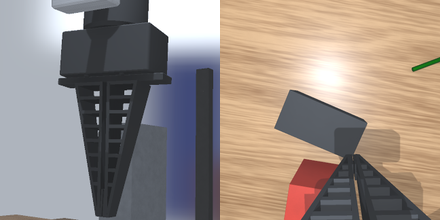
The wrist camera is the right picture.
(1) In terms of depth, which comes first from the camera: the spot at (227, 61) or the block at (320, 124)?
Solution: the block at (320, 124)
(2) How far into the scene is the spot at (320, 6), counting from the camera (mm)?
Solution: 239 mm
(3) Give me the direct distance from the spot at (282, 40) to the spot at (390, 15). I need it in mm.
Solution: 151 mm
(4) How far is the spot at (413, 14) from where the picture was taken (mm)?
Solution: 233 mm
